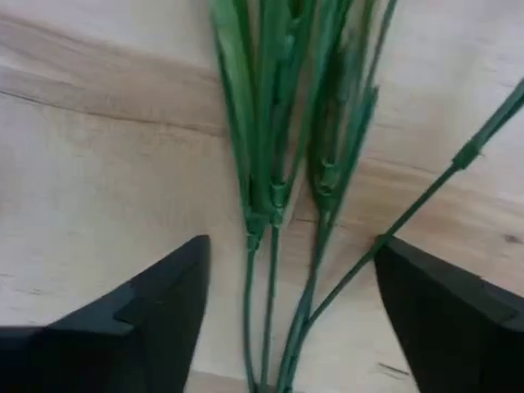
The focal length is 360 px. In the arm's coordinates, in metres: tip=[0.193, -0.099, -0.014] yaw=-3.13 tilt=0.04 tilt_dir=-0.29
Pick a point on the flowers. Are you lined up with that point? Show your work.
Flowers: at (281, 164)
Spot straight below the gripper: (301, 247)
Gap right in the image ≈ -0.007 m
Gap up in the image ≈ 0.028 m
Image right, in the arm's axes = (cos(yaw), sin(yaw)) = (cos(-3.13), sin(-3.13)) = (-1.000, -0.012)
Image up, in the arm's axes = (-sin(yaw), cos(yaw)) = (0.012, -1.000)
Move = gap right · image right + gap up · image up = -0.007 · (-1.000, -0.012) + 0.028 · (0.012, -1.000) = (0.007, -0.028) m
Goal = tip + move = (0.193, -0.099) + (0.007, -0.028) = (0.200, -0.127) m
Distance to move = √(0.007² + (-0.028)²) = 0.029 m
Lined up (within 0.02 m)? 0.029 ≥ 0.02, so no
